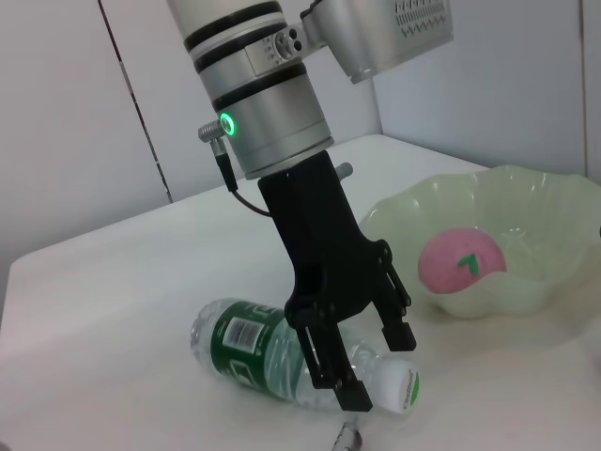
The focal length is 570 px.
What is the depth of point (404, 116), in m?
0.888
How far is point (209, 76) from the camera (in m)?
0.298
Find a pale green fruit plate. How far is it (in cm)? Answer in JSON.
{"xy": [541, 216], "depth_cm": 52.9}
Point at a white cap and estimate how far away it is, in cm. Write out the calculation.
Position in the image: (392, 389)
Endpoints: (386, 409), (403, 360)
Size in the image = √((403 − 386)² + (409 − 360)²) = 52 px
True size ≈ 3.1 cm
Depth = focal length × true size ÷ size in the image = 570 × 3.1 ÷ 52 = 34.0 cm
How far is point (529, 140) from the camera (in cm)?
66.4
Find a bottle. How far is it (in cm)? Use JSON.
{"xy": [245, 342], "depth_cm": 40.2}
